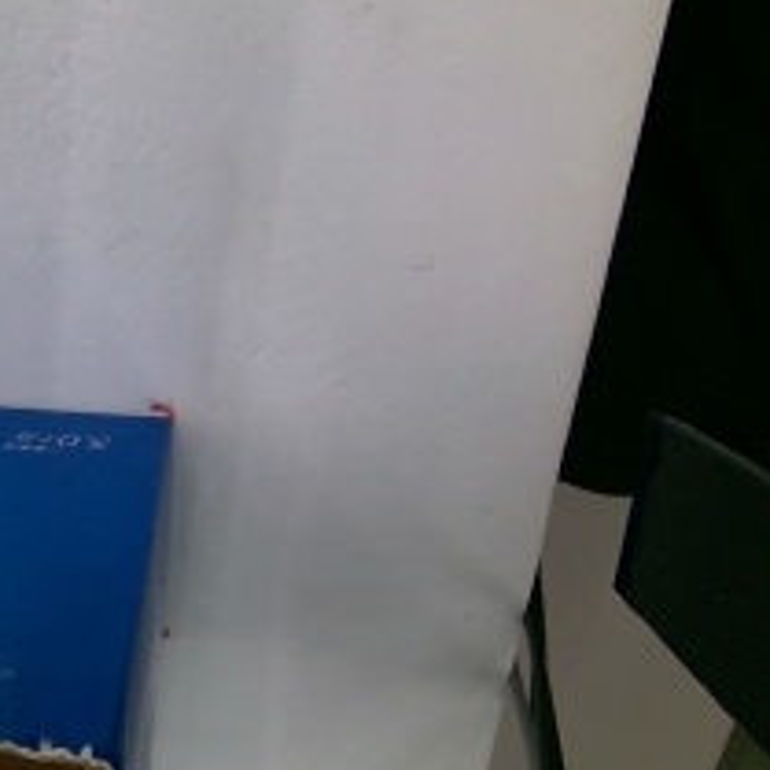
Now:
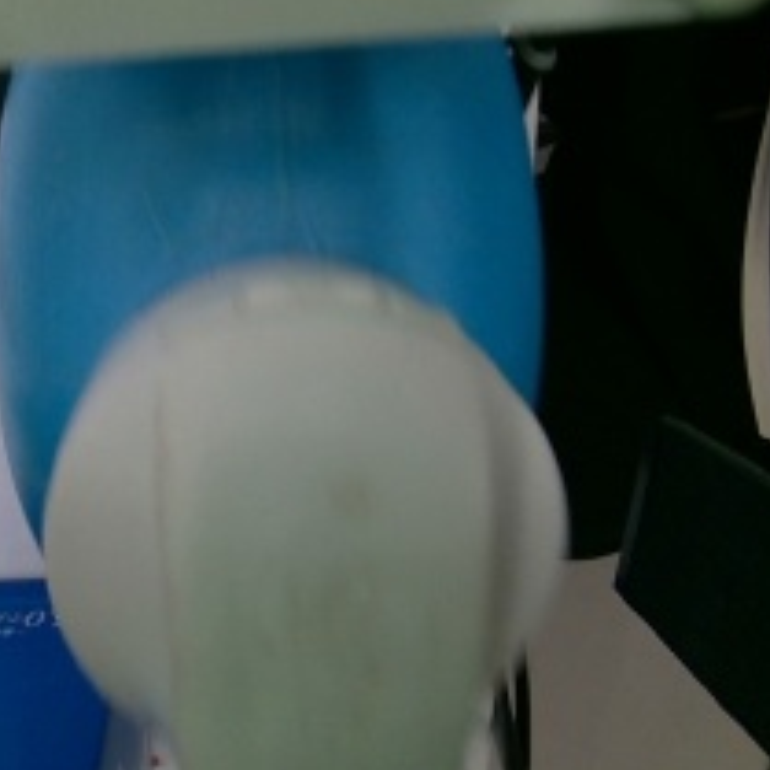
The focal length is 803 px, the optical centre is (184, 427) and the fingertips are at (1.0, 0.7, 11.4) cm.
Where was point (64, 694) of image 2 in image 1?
[106, 503]
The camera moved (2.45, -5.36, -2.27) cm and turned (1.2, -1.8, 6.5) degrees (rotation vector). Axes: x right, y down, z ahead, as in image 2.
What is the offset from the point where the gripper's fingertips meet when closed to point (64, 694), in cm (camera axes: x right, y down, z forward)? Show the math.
In image 1: (106, 503)
Lens distortion: small
Corrected for the turn = (106, 503) rotated by (-1.2, 1.8, -6.5) degrees = (141, 527)
Shift in y = 527 - 694 = -167 px
Pixels from centre = 527 - 427 = 100 px
Depth = (focal length * move down - pixels from centre * move ahead) / shift = (803 * (-5.36) - 100 * (-2.27)) / (-167) = (-4304.08 - (-227)) / (-167) = -4077.08 / (-167) = 24.4 cm
Right of the camera = (x - centre x) * depth / focal length = (64 - 184) * 24.4 / 803 = -3.6 cm
Down from the camera = (y - centre y) * depth / focal length = (694 - 427) * 24.4 / 803 = 8.1 cm
From the fingertips = (right, down, depth) - fingertips = (-3.6, 8.1, 24.4) - (1.0, 0.7, 11.4) = (-4.6, 7.4, 13.0) cm
Is that point where the fingertips would close? no
